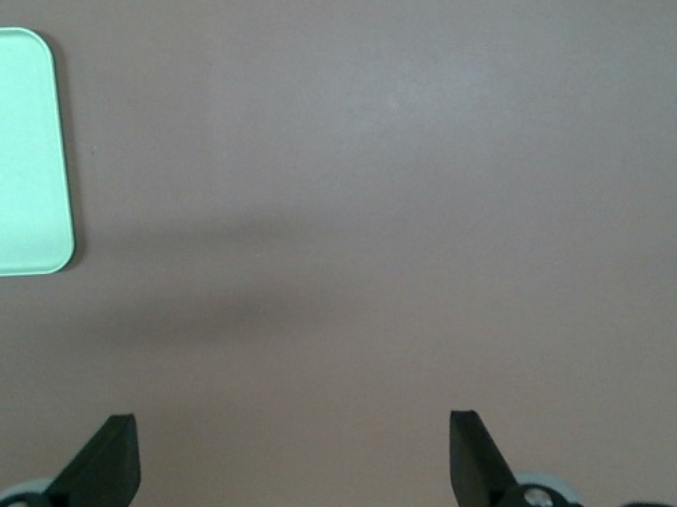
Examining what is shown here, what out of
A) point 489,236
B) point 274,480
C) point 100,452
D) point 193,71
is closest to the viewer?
point 100,452

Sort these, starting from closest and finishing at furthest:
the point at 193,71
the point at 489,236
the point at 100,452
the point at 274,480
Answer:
the point at 100,452
the point at 193,71
the point at 489,236
the point at 274,480

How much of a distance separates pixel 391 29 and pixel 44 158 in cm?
40.2

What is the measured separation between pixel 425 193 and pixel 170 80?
305 millimetres

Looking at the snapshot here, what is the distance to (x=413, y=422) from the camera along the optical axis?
64.6 cm

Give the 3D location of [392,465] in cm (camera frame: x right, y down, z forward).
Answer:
(6.5, 25.6, 65.6)

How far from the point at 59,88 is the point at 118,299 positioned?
0.790ft

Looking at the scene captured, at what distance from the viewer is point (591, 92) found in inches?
22.71

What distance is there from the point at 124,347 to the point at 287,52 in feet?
1.253

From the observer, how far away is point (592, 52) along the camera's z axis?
56.9 cm

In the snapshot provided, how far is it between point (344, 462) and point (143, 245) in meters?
0.351

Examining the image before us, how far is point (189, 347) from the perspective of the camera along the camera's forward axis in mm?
618

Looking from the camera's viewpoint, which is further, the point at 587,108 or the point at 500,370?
the point at 500,370

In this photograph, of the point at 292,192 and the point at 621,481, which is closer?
the point at 292,192

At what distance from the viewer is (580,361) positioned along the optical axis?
2.093ft

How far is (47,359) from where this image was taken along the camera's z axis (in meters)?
0.615

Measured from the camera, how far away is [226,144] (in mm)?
575

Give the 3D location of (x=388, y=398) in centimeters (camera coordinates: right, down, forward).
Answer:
(5.9, 17.1, 63.9)

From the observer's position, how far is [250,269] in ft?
1.977

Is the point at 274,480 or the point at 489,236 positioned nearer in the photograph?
the point at 489,236

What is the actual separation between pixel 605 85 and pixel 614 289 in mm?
233

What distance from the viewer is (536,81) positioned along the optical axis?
0.573 m

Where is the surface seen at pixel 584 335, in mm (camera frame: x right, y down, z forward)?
(290, 96, 632)
